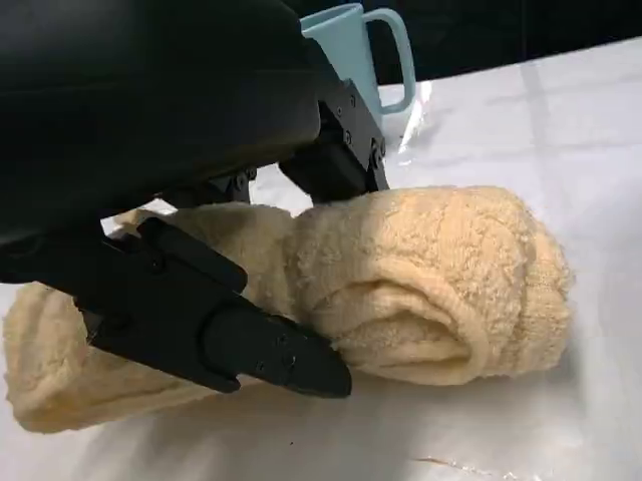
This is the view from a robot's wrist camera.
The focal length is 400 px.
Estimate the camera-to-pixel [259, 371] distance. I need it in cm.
9.3
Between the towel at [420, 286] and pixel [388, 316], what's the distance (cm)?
1.4
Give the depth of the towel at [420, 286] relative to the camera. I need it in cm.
9.8
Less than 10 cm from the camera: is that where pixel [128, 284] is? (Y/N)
Y.
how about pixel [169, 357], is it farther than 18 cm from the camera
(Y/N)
N.
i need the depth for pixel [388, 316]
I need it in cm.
10.6
